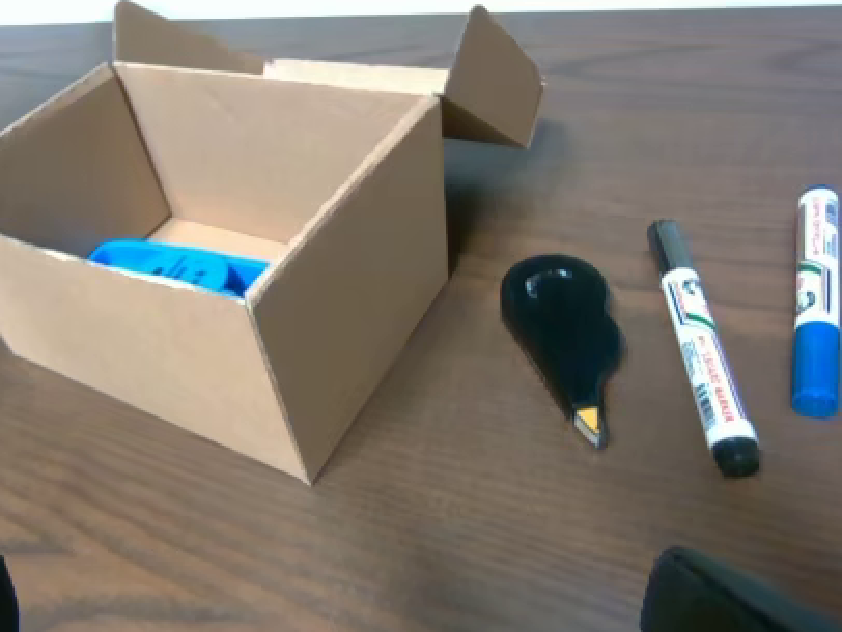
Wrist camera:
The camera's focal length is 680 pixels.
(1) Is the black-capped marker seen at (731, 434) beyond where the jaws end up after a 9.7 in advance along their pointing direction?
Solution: no
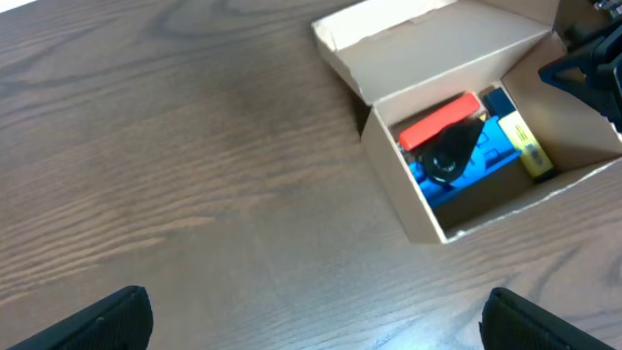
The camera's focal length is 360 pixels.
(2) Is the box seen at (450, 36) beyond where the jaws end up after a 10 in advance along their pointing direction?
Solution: yes
